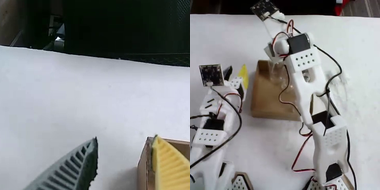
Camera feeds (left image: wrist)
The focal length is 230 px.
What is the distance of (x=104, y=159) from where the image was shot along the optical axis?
26.3 centimetres

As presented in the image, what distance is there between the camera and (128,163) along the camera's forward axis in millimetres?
264

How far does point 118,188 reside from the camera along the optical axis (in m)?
0.242

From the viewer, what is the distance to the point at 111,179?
0.817ft

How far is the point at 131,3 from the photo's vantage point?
1.699 ft

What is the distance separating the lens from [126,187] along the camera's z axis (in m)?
0.243
